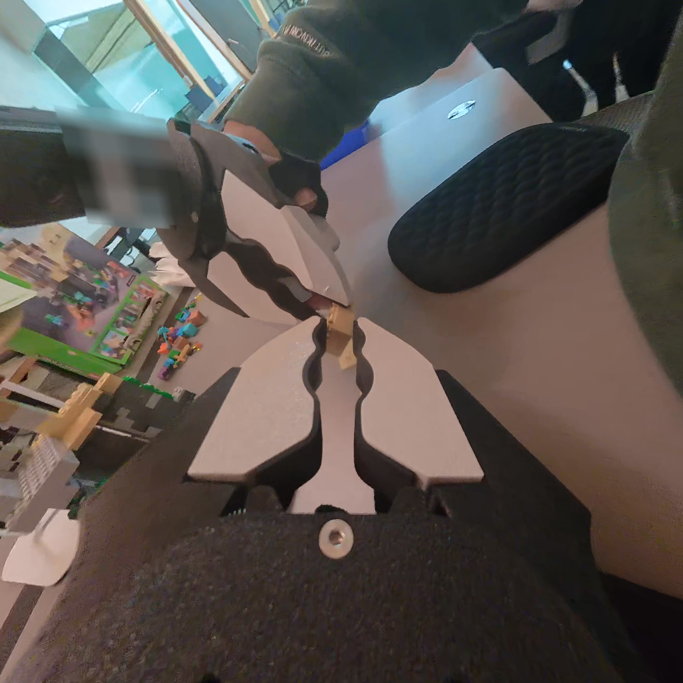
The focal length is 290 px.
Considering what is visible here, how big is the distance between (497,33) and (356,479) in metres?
0.916

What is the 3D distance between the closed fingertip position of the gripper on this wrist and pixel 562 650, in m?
0.121

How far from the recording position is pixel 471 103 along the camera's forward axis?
0.382m

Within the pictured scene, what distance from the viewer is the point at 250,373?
9.1 centimetres

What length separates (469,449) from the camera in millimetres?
69

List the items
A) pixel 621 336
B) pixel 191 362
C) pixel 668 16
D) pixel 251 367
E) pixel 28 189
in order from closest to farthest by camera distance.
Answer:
pixel 251 367 < pixel 28 189 < pixel 621 336 < pixel 191 362 < pixel 668 16

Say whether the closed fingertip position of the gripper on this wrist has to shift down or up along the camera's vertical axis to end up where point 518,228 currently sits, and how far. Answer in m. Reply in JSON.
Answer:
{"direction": "up", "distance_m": 0.073}

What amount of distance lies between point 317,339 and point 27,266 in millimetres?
567

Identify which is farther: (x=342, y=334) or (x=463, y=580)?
(x=342, y=334)

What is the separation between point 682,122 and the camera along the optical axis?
134 mm

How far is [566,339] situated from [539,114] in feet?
0.900

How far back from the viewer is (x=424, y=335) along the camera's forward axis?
0.225 metres

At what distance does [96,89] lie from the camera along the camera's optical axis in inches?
174.47

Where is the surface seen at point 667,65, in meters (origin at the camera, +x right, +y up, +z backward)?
(0.149, 0.126, -0.131)

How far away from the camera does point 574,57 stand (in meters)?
0.666

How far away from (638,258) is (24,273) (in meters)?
0.690

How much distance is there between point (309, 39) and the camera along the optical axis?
205 mm

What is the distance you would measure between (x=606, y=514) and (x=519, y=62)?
0.938 meters

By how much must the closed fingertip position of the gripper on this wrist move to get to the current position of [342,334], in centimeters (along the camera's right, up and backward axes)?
(0.2, -0.6, 0.6)

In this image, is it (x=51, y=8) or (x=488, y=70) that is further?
(x=51, y=8)

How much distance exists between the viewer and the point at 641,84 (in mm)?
654

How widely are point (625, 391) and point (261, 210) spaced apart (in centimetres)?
20.4

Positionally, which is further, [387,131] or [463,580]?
[387,131]

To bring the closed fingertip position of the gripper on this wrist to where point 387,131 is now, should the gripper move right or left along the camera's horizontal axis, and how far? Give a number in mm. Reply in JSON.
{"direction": "right", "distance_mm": 79}

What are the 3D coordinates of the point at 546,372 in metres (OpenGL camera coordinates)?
(0.120, -0.018, -0.168)

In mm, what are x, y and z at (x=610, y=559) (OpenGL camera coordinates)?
(111, -90, -119)

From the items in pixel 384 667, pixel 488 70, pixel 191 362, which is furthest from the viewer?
pixel 488 70
